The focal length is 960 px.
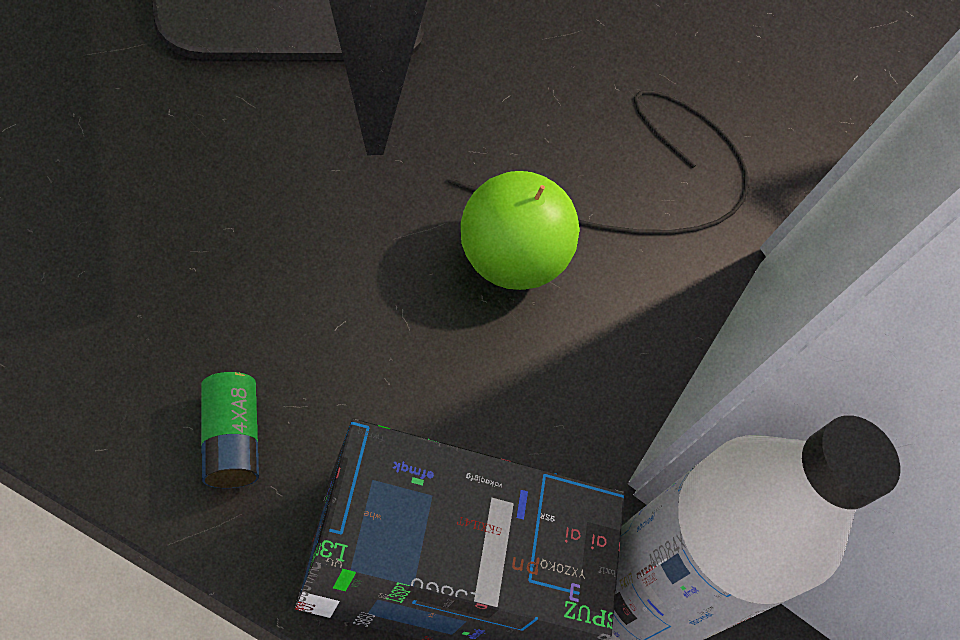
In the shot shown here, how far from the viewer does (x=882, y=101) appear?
0.75 metres

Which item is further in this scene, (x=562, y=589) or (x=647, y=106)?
(x=647, y=106)

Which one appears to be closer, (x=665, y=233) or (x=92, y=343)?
(x=92, y=343)

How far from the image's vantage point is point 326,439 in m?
0.49

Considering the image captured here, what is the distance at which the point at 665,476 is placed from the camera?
0.49 m

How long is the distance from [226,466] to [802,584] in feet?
0.83

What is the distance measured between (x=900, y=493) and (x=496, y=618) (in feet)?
0.58

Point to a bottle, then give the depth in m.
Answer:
(747, 530), 0.357 m

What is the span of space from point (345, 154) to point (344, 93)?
4.9 centimetres

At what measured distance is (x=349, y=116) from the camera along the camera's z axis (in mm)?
597

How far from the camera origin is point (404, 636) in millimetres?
450

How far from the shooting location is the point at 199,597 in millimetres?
450

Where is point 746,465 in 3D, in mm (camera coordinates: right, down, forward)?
(101, 55, 365)

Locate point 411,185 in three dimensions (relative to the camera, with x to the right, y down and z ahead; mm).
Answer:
(-41, -81, 583)

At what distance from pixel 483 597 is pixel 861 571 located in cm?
18.9

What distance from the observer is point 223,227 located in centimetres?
53.4

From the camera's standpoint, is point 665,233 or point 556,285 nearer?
point 556,285

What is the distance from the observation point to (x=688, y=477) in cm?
39.6
